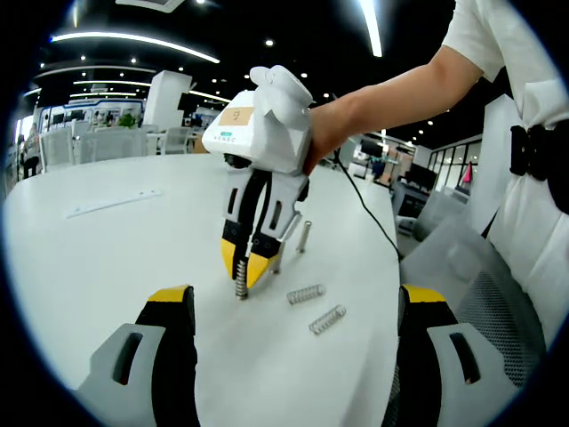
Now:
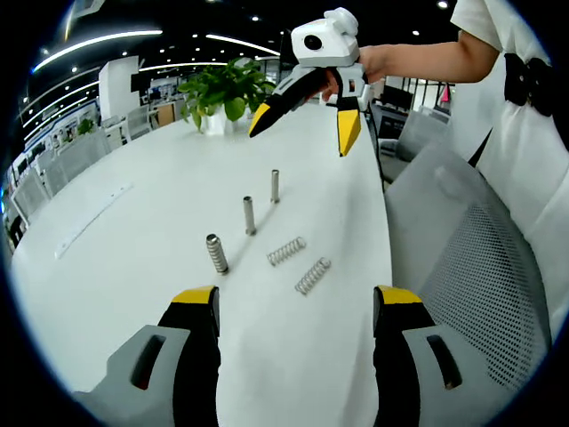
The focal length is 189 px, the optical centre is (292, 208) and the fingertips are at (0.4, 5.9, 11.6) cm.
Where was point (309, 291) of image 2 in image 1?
[321, 333]
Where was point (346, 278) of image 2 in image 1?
[357, 328]
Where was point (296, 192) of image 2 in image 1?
[322, 247]
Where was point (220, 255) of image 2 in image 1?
[244, 280]
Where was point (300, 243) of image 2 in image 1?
[320, 290]
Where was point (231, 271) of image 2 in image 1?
[250, 299]
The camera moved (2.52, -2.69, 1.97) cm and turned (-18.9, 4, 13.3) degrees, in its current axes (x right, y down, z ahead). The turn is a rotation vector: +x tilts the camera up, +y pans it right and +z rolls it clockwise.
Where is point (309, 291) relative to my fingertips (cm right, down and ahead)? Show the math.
Same point in image 1: (321, 333)
Lens distortion: too large to triangulate
Estimated depth ~ 19.5 cm
Right of the camera ~ 1.9 cm
Down from the camera ~ 9.2 cm
From the fingertips = (right, down, depth) - fingertips = (1.9, 9.2, 19.5) - (0.4, 5.9, 11.6) = (1.5, 3.3, 7.9) cm
If I closed now, would that point be between the fingertips? no
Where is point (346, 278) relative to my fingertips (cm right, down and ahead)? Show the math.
Same point in image 1: (357, 328)
Lens distortion: too large to triangulate
Estimated depth ~ 21.0 cm
Right of the camera ~ 6.5 cm
Down from the camera ~ 8.5 cm
From the fingertips = (right, down, depth) - fingertips = (6.5, 8.5, 21.0) - (0.4, 5.9, 11.6) = (6.1, 2.6, 9.4) cm
If I closed now, would that point be between the fingertips? no
